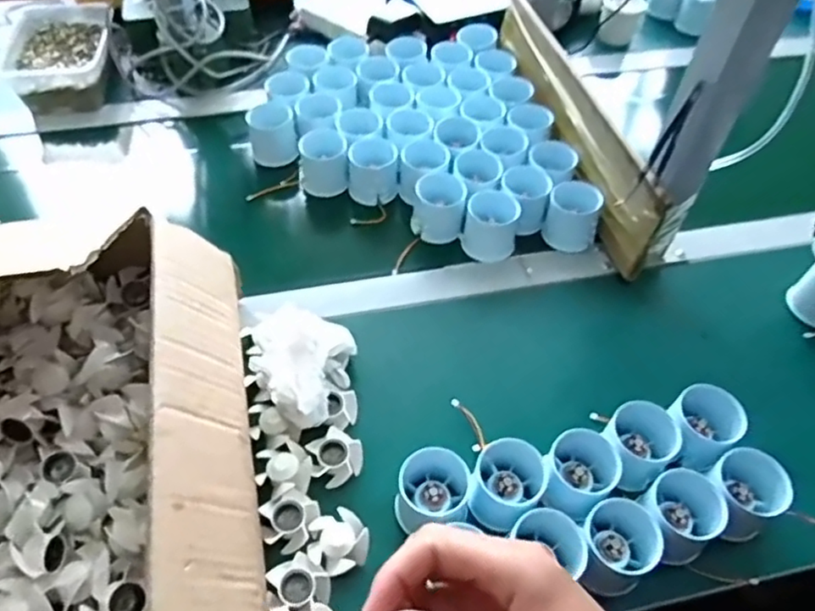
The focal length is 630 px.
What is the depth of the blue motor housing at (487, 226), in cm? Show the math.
Endpoints: (490, 189), (490, 263)
True span ≈ 7.5 cm
Apparent span = 263 - 189 = 74 px
Depth = focal length · true span / apparent span = 630 · 7.5 / 74 = 63.9 cm
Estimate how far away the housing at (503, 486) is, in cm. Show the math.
Endpoints: (505, 438), (505, 534)
True span ≈ 7.3 cm
Apparent span = 534 - 438 = 96 px
Depth = focal length · true span / apparent span = 630 · 7.3 / 96 = 47.9 cm
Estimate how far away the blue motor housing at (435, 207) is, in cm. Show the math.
Endpoints: (440, 170), (440, 245)
True span ≈ 7.8 cm
Apparent span = 245 - 170 = 75 px
Depth = focal length · true span / apparent span = 630 · 7.8 / 75 = 65.5 cm
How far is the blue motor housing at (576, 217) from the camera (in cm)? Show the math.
Endpoints: (581, 180), (563, 252)
True span ≈ 7.6 cm
Apparent span = √((581 - 563)² + (252 - 180)²) = 74 px
Depth = focal length · true span / apparent span = 630 · 7.6 / 74 = 64.7 cm
